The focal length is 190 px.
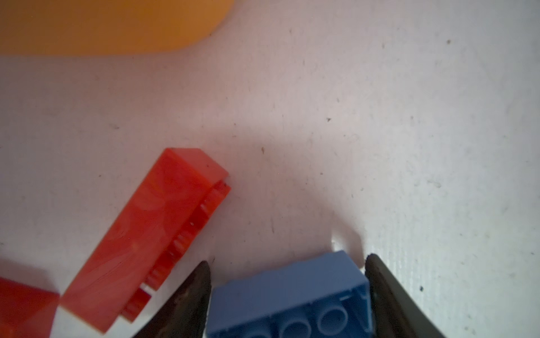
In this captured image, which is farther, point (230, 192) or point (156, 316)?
point (230, 192)

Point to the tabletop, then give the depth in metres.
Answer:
(380, 117), 0.093 metres

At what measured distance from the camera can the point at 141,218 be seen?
2.54 inches

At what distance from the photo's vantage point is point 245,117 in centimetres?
9.1

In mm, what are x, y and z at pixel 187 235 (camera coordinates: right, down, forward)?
(-32, 24, 71)

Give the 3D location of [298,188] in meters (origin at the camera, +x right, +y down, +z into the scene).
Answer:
(0.014, 0.011, 0.096)

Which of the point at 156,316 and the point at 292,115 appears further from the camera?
the point at 292,115

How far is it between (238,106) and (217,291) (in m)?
0.08

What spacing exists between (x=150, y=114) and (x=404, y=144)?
4.91 inches

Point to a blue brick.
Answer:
(289, 298)

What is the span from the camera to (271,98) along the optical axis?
9.1 cm

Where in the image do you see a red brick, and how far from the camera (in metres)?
[146,234], 0.065 metres

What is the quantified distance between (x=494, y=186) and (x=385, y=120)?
2.65 inches

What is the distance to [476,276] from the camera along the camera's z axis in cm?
10.2

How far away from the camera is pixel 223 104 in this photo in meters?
0.09

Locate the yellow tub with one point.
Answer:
[102,26]

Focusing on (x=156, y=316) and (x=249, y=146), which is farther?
(x=249, y=146)

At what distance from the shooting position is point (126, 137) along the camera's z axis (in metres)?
0.09

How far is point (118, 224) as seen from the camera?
2.53 inches

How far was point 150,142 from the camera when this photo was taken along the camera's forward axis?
0.298 ft

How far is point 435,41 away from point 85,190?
18.2 centimetres
